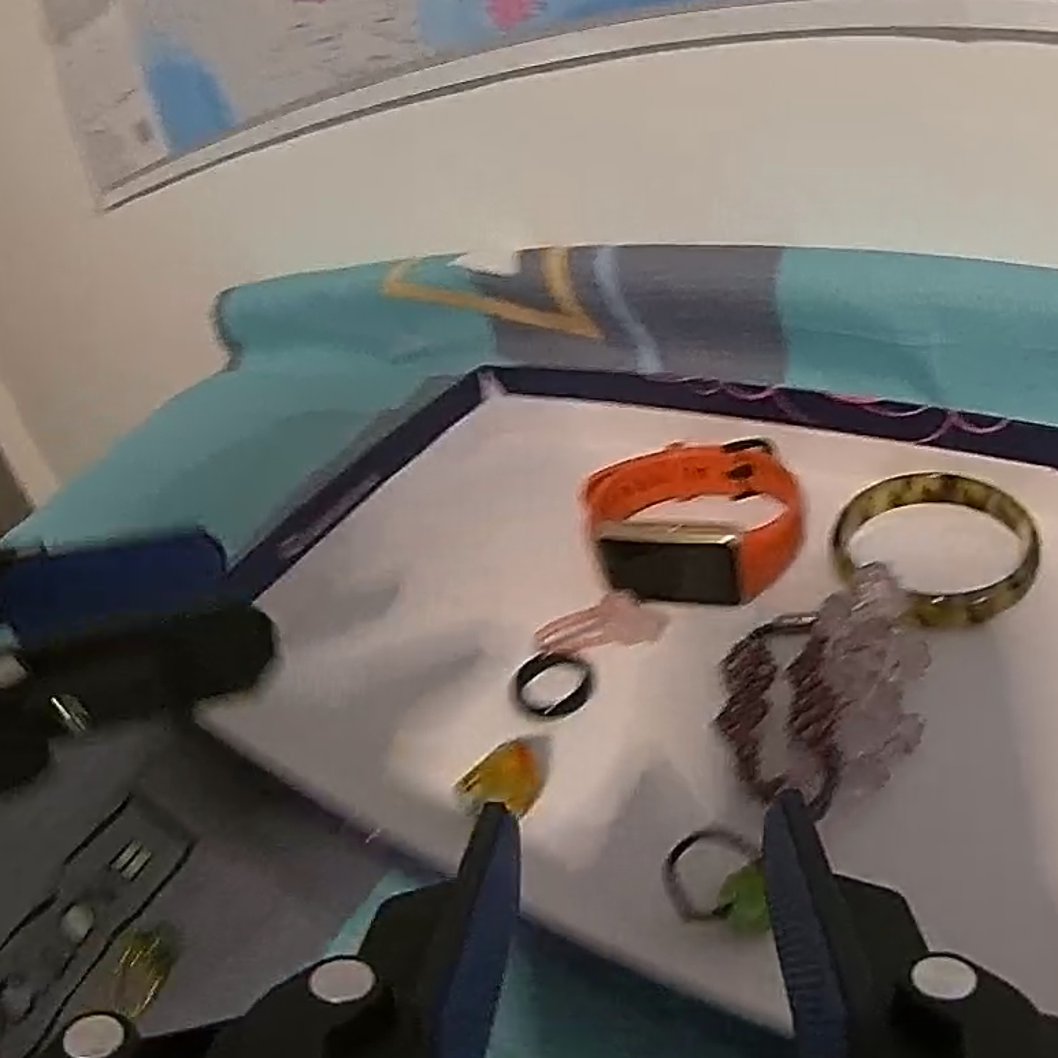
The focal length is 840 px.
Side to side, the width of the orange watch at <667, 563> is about 2.4 inches.
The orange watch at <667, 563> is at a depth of 9.1 inches.
